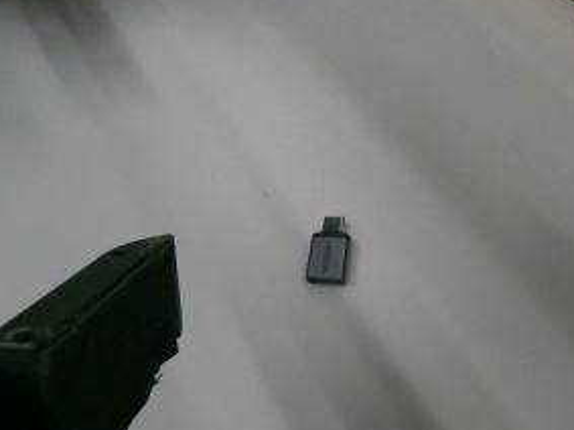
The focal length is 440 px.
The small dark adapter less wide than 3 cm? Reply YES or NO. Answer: YES
